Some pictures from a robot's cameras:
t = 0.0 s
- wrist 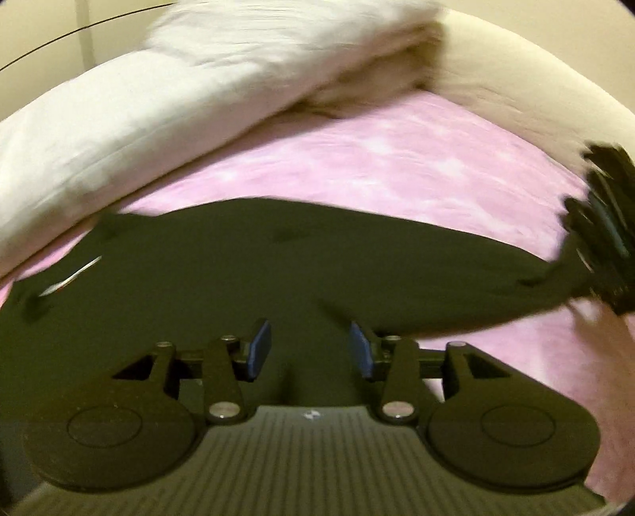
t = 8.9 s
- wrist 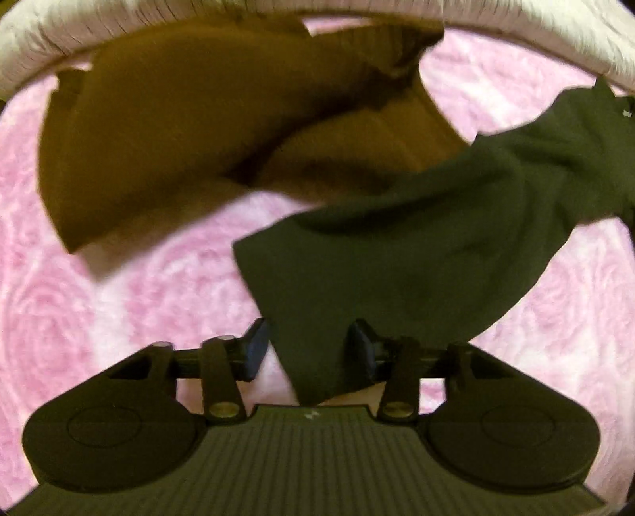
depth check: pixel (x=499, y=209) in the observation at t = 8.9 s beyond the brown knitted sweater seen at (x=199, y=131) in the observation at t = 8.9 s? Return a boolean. true
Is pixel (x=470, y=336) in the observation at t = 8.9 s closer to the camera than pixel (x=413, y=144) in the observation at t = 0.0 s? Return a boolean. true
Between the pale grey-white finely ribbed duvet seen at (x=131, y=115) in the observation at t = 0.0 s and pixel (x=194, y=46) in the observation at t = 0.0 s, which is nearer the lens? the pale grey-white finely ribbed duvet seen at (x=131, y=115) in the observation at t = 0.0 s
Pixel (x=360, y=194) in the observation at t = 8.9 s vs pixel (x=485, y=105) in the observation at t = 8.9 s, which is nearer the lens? pixel (x=360, y=194) in the observation at t = 8.9 s
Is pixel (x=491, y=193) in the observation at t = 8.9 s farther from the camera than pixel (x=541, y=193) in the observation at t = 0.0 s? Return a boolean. false
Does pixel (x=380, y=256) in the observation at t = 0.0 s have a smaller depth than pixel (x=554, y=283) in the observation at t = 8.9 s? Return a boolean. false
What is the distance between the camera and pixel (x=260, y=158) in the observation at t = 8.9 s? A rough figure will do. 166 millimetres
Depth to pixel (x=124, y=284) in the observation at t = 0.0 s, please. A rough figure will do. 226 millimetres
